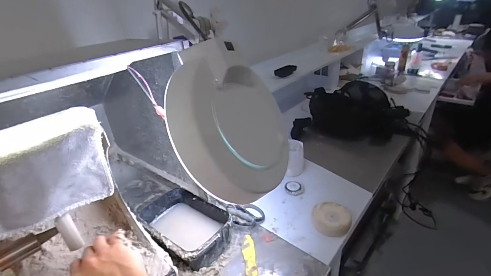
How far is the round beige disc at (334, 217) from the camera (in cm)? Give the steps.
Edges: (312, 219), (352, 219)
Real size: about 9.0 cm
Size in pixels = 352 - 312 = 40 px
Focal length: about 260 px
Depth = focal length * real size / size in pixels = 260 * 9.0 / 40 = 58.5 cm
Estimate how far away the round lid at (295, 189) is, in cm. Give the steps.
Edges: (284, 188), (304, 188)
Real size: about 5.3 cm
Size in pixels = 304 - 284 = 20 px
Depth = focal length * real size / size in pixels = 260 * 5.3 / 20 = 68.9 cm
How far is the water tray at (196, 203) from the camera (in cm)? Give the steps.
Edges: (138, 207), (213, 261)
Real size: about 19.6 cm
Size in pixels = sqrt((213 - 138)^2 + (261 - 207)^2) = 92 px
Depth = focal length * real size / size in pixels = 260 * 19.6 / 92 = 55.4 cm
